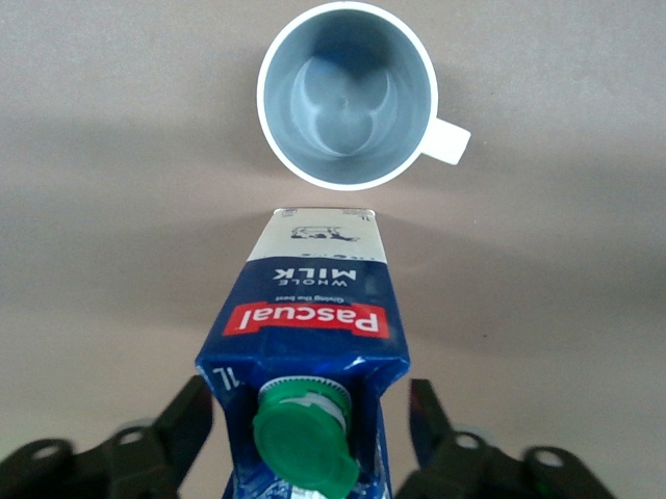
Question: Find the cup. Give the pixel, then the depth in cm. Return JSON.
Answer: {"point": [346, 94], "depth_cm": 27.0}

Question: Find the real distance, not the image one, between the point at column 72, row 376 and the point at column 331, row 378. Use cm. Return JSON.
Answer: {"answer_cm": 33.5}

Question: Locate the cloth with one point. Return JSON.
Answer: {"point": null}

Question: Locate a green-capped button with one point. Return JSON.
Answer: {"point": null}

